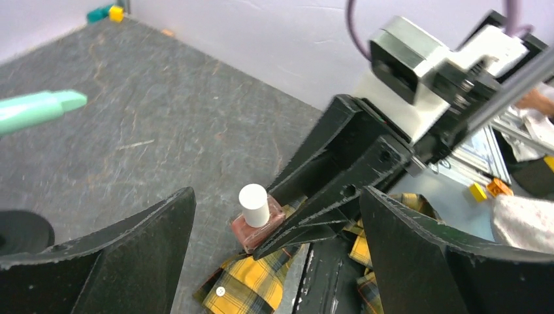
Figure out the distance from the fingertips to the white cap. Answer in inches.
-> 0.6 inches
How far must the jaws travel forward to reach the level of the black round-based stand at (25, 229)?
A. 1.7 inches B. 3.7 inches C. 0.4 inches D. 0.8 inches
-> B
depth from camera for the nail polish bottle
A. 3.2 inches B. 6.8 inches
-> B
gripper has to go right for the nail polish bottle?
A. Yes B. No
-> B
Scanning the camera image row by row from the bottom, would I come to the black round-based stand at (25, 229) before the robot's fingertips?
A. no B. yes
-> B
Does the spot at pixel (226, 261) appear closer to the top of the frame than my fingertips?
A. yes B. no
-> B
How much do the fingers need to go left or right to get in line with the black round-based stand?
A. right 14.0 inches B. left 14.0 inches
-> B
